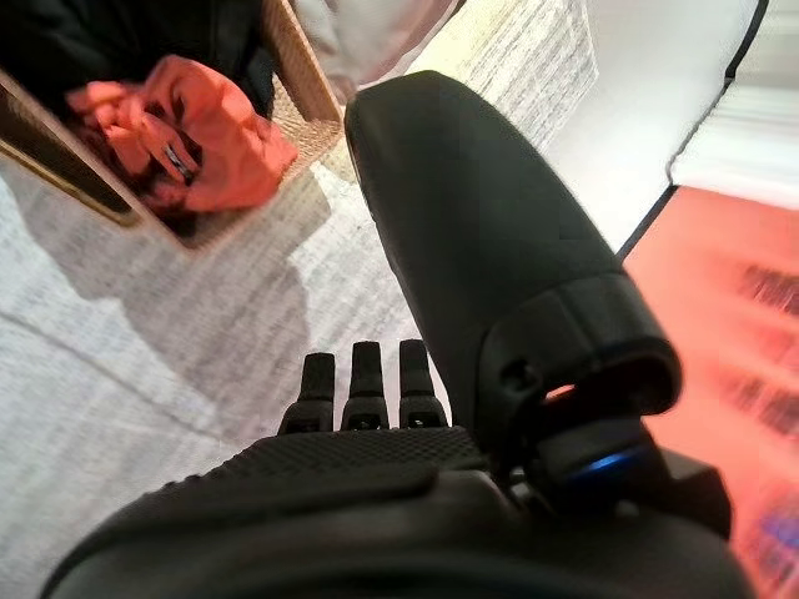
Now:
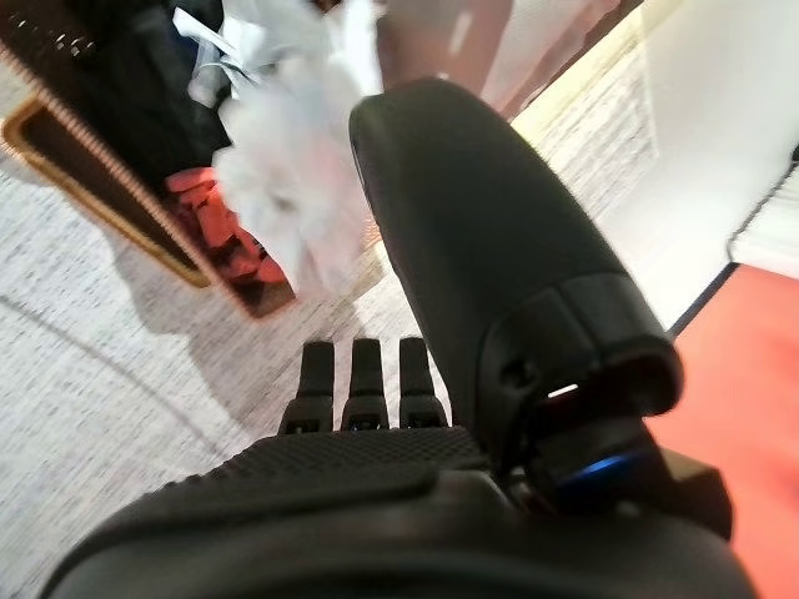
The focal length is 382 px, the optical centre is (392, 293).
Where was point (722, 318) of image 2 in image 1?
[664, 238]
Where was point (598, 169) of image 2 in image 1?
[540, 90]
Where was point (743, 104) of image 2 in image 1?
[678, 19]
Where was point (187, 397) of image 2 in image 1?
[137, 354]
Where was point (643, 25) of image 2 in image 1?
out of view
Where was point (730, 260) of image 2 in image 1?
[671, 182]
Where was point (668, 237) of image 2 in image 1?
[612, 162]
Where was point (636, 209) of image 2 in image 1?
[579, 133]
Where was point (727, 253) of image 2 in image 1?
[667, 176]
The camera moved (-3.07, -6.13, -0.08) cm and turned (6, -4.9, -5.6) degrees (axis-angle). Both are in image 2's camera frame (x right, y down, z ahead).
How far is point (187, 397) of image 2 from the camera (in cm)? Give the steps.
Match in image 1: (137, 354)
Lens distortion: small
With the camera's turn undone = (137, 354) rotated by (-6, 4.9, 5.6) degrees = (171, 368)
Shift in y = 368 - 397 = -29 px
Pixels from centre = 368 - 293 = 75 px
Depth = (focal length * move down - pixels from centre * move ahead) / shift = (382 * (-6.13) - 75 * (-0.08)) / (-29) = (-2341.66 - (-6)) / (-29) = -2335.66 / (-29) = 80.5 cm
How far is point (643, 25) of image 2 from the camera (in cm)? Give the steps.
Match in image 1: out of view, so can't triangulate
Estimated depth ~ 106.3 cm
